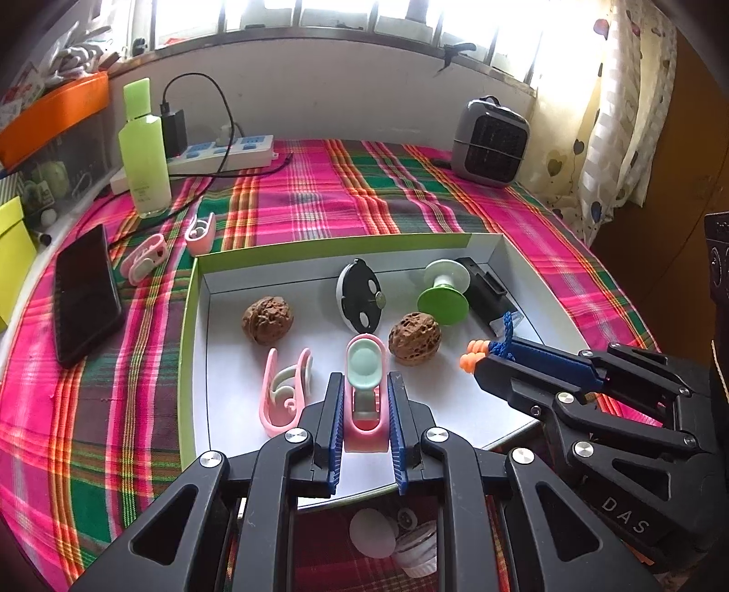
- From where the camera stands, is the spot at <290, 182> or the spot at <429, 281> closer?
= spot at <429, 281>
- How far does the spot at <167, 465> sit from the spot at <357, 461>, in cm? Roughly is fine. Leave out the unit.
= 10
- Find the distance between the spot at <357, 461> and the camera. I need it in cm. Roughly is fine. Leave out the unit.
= 12
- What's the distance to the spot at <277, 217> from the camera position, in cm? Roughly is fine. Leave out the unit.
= 24
